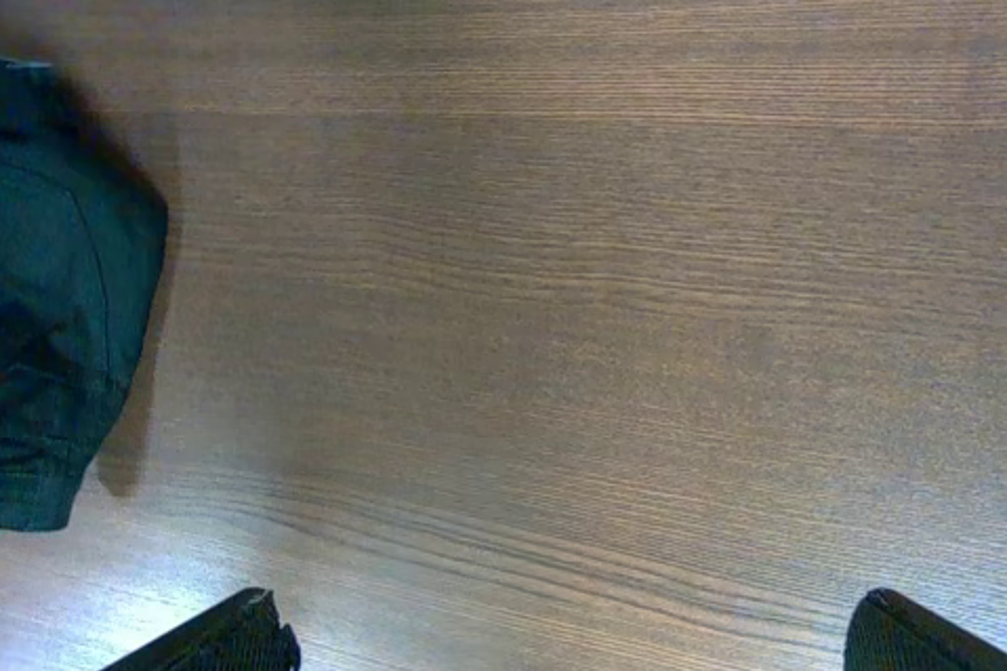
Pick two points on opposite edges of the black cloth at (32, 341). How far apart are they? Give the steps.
Real span: about 31.0 cm
Endpoints: (32, 68), (32, 529)
Apparent span = 529 - 68 = 461 px
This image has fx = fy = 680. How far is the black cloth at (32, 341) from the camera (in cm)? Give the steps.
Distance from the camera = focal length * real span / apparent span = 680 * 31.0 / 461 = 45.7 cm
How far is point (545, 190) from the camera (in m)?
0.391
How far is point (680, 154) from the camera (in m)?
0.371
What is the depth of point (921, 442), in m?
0.343
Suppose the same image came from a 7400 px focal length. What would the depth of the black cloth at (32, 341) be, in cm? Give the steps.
Distance from the camera = focal length * real span / apparent span = 7400 * 31.0 / 461 = 497.6 cm
